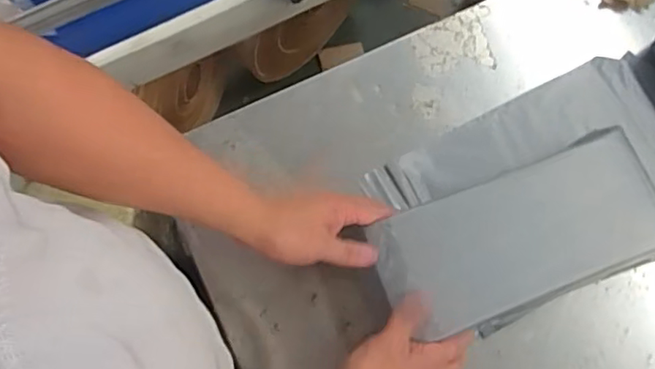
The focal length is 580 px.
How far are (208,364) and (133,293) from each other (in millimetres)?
89

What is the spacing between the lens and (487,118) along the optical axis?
0.72 m

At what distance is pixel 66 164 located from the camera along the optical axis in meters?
0.45

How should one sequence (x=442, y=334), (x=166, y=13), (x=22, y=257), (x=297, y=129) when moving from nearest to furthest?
(x=22, y=257), (x=442, y=334), (x=297, y=129), (x=166, y=13)

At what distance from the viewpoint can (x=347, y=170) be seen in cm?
69.8

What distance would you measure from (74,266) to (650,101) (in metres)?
0.69

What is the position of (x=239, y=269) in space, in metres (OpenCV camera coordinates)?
(-0.099, 0.096, 0.669)

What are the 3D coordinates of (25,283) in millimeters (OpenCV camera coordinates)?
(-140, 46, 278)

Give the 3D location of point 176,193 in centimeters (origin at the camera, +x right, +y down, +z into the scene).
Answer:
(-12.6, 0.7, 49.6)

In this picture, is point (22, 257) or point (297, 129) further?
point (297, 129)

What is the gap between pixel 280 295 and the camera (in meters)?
0.66

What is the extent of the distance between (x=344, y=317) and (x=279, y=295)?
0.08 m

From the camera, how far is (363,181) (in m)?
0.69

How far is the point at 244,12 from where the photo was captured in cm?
98.5

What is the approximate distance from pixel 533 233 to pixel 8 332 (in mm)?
493

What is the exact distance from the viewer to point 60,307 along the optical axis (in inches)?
11.60

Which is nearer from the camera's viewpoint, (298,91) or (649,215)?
(649,215)

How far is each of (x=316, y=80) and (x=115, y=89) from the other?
1.005 ft

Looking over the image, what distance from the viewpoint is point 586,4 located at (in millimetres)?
760

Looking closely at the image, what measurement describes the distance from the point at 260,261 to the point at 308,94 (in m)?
0.21

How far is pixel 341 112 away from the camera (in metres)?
0.72

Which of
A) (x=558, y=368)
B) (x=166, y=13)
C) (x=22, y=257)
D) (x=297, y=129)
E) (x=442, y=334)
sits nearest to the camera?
(x=22, y=257)

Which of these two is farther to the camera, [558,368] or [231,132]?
[231,132]
